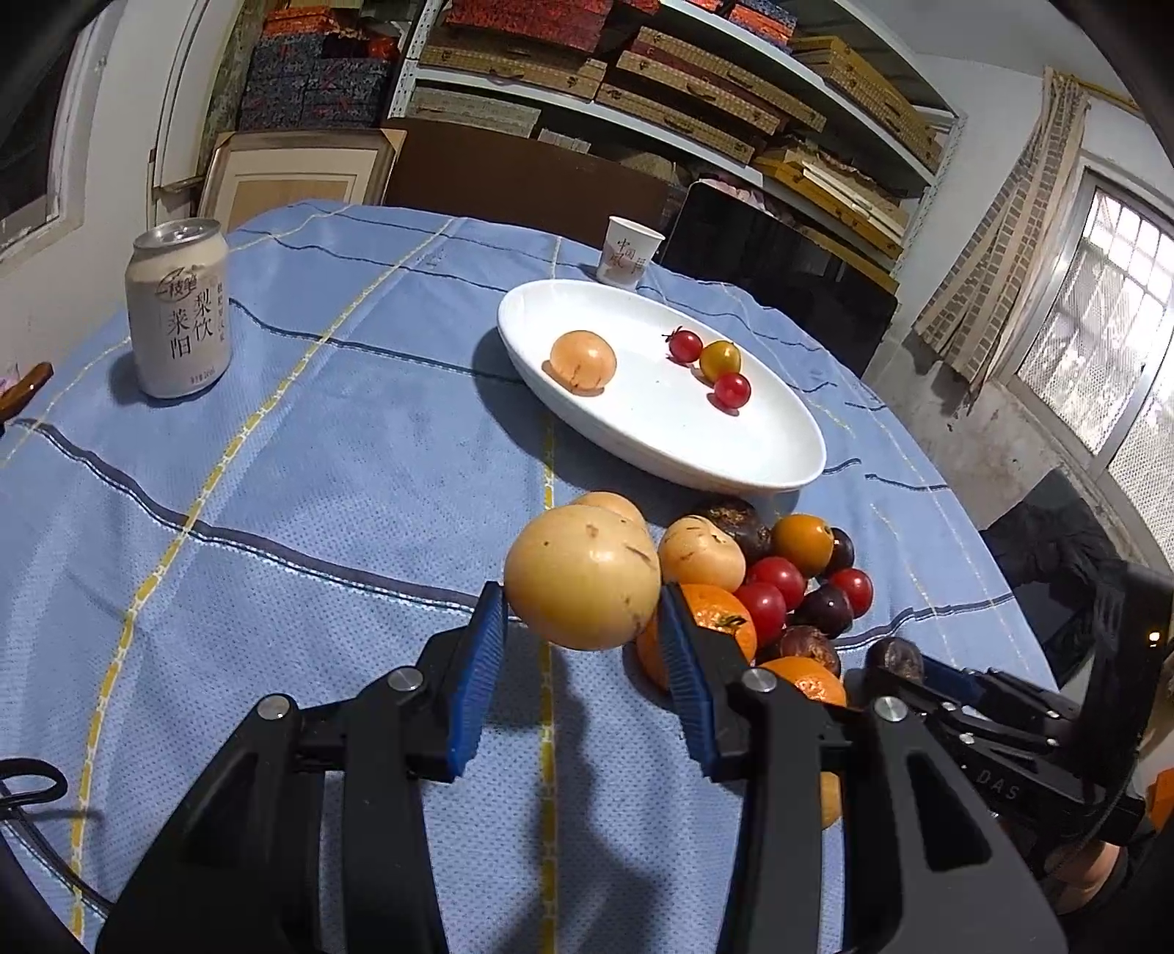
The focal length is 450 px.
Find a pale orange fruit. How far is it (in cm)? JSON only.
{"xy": [584, 358], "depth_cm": 27.0}
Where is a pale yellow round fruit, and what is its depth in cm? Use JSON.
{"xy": [582, 577], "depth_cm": 10.3}
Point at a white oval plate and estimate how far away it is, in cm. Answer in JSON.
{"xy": [734, 459], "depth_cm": 29.2}
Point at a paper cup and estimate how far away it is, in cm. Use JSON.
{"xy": [632, 252], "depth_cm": 48.7}
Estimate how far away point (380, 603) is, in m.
0.149
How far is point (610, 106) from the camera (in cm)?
97.8
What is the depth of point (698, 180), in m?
1.203
